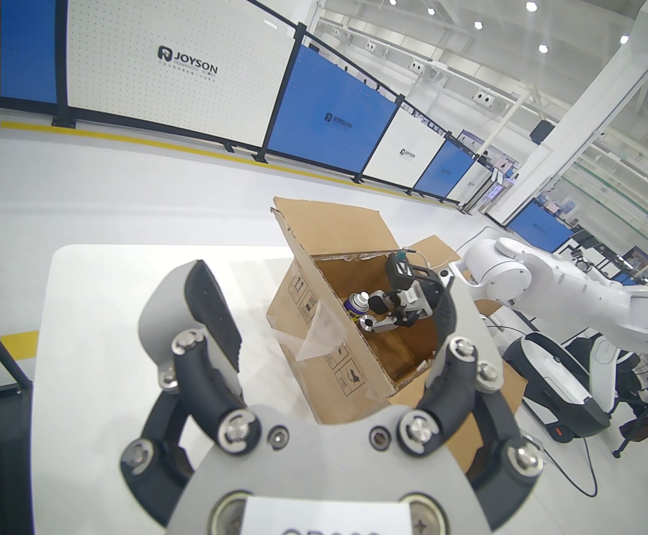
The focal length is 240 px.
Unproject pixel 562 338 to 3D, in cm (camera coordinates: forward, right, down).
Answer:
(234.5, 238.6, 73.9)

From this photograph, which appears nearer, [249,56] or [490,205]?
[249,56]

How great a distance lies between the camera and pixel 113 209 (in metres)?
1.19

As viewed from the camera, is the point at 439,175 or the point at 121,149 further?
the point at 439,175

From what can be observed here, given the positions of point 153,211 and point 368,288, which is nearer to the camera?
point 368,288

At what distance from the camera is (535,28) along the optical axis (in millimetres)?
4931

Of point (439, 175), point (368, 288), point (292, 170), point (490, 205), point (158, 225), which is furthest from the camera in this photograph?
point (490, 205)

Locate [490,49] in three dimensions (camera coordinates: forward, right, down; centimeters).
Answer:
(586.4, 421.4, -577.3)

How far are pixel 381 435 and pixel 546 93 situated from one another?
29.388ft

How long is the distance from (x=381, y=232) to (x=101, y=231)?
50.62 inches

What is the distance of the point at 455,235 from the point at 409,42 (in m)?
5.67

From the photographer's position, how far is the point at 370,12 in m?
5.74

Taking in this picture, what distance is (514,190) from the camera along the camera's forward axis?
5.68 meters

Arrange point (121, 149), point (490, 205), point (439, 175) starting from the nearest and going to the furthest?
point (121, 149) → point (439, 175) → point (490, 205)

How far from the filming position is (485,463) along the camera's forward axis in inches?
2.62

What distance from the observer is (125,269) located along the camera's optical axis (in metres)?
0.40

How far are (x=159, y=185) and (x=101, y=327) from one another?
1.52 meters

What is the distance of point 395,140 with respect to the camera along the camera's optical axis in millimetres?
3152

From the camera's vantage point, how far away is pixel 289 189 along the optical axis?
7.478 ft

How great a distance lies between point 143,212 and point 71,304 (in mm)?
1200

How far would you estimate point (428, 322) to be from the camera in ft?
1.78

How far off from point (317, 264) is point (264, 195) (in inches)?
69.29

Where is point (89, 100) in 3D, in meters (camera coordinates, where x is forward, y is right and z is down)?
(1.485, -1.631, -1.126)
